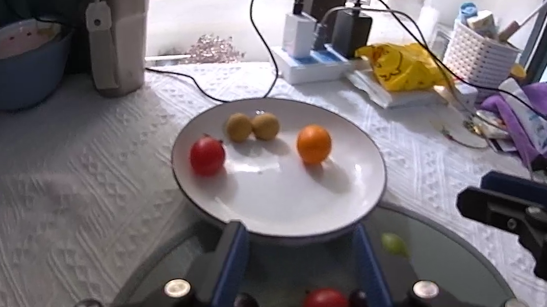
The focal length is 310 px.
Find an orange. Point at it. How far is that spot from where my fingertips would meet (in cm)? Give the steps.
Where the fingertips would meet: pixel (297, 234), depth ≈ 13.1 cm
Orange: pixel (314, 143), depth ≈ 27.4 cm
Ahead = object depth - fingertip depth = 27.4 - 13.1 = 14.3 cm
Right of the fingertips ≈ 1.5 cm
Down from the fingertips ≈ -4.3 cm
Straight-line distance = √(ahead² + right² + down²) = √(14.3² + 1.5² + (-4.3)²) = 15.0 cm
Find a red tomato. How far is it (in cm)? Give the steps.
Position in the image: (207, 156)
Edge pixels: (207, 136), (207, 177)
Span in the image = 177 - 136 = 41 px
Actual span ≈ 3.4 cm
Depth = focal length · actual span / span in the image = 310 · 3.4 / 41 = 25.7 cm
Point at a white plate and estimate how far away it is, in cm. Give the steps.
Position in the image: (301, 211)
Edge pixels: (173, 148), (384, 188)
Span in the image = √((384 - 173)² + (188 - 148)²) = 215 px
Actual span ≈ 17.2 cm
Depth = focal length · actual span / span in the image = 310 · 17.2 / 215 = 24.8 cm
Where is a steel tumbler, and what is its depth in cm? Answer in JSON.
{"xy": [117, 25], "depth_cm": 27.2}
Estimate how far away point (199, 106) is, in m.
0.342
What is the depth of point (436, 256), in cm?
23.0
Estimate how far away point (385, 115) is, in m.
0.390
